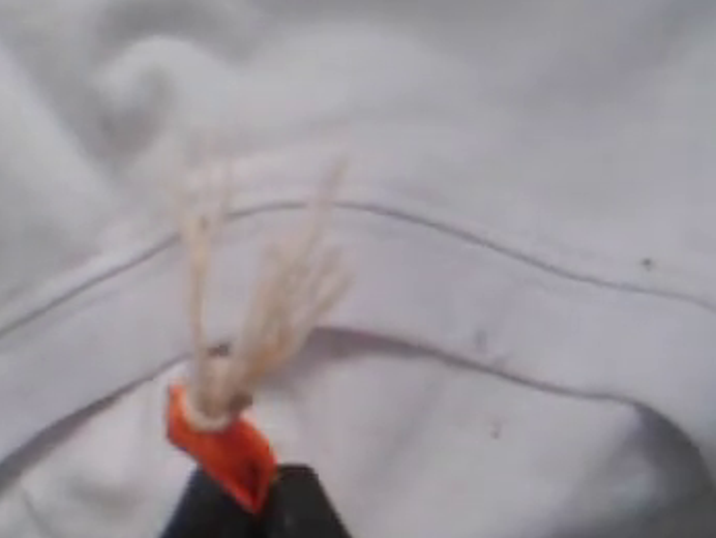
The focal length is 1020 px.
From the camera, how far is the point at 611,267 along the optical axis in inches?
6.94

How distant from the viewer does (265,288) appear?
0.170m

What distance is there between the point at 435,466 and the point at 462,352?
0.020 metres

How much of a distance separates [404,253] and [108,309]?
51mm

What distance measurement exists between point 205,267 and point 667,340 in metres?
0.077

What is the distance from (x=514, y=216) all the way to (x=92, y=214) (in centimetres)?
7.1

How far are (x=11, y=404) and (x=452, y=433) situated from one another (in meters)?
0.076

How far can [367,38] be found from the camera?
0.552 ft

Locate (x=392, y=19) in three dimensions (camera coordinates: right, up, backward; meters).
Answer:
(0.005, 0.041, -0.168)

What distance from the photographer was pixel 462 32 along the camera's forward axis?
0.169 metres

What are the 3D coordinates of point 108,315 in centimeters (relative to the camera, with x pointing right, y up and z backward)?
(-4.2, -0.8, -17.0)

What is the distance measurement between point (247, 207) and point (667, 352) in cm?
7.3

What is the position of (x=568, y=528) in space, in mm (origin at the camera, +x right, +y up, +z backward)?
(35, -44, -176)

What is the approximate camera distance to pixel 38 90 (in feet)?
0.541

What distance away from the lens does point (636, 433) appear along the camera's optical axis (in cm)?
17.7

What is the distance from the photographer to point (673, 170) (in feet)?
0.581

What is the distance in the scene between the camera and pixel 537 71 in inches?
6.75

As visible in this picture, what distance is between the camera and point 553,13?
170 mm
